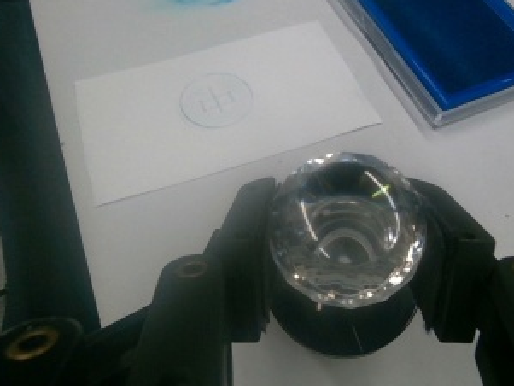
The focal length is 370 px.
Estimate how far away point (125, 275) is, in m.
0.159
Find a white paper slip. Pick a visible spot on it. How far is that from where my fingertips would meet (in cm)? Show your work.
Where the fingertips would meet: at (337, 219), depth ~ 11.2 cm
White paper slip: at (186, 116), depth ~ 19.7 cm
Ahead = object depth - fingertip depth = 19.7 - 11.2 = 8.5 cm
Right of the fingertips ~ -7.3 cm
Down from the fingertips ~ -5.0 cm
Straight-line distance = sqrt(ahead**2 + right**2 + down**2) = sqrt(8.5**2 + (-7.3)**2 + (-5.0)**2) = 12.3 cm
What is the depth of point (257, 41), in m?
0.224
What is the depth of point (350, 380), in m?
0.145
